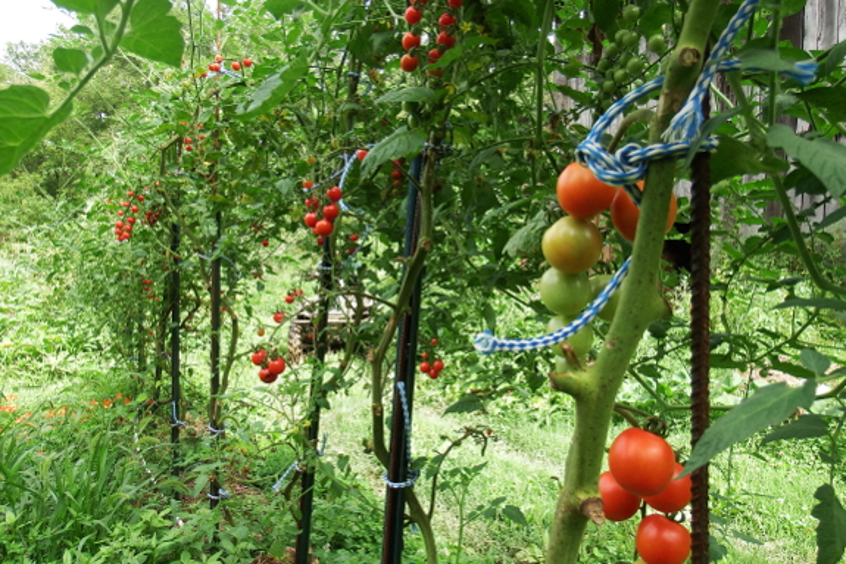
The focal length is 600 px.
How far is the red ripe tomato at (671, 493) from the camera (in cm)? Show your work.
Opposite edges: (682, 466), (648, 504)
True span: about 4.4 cm
Span in pixels = sqrt((682 - 648)^2 + (504 - 466)^2) = 51 px
Depth = focal length * true span / span in pixels = 600 * 4.4 / 51 = 51.8 cm
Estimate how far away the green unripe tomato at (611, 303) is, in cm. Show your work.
Opposite edges: (603, 274), (609, 322)
True span: about 4.0 cm
Span in pixels = sqrt((609 - 603)^2 + (322 - 274)^2) = 48 px
Depth = focal length * true span / span in pixels = 600 * 4.0 / 48 = 50.0 cm
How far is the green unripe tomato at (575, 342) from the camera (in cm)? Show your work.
Opposite edges: (546, 333), (593, 333)
True span: about 3.7 cm
Span in pixels = 593 - 546 = 47 px
Depth = focal length * true span / span in pixels = 600 * 3.7 / 47 = 47.2 cm
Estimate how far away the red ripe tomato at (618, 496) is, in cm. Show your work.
Opposite edges: (609, 471), (609, 520)
True span: about 4.1 cm
Span in pixels = 520 - 471 = 49 px
Depth = focal length * true span / span in pixels = 600 * 4.1 / 49 = 50.2 cm
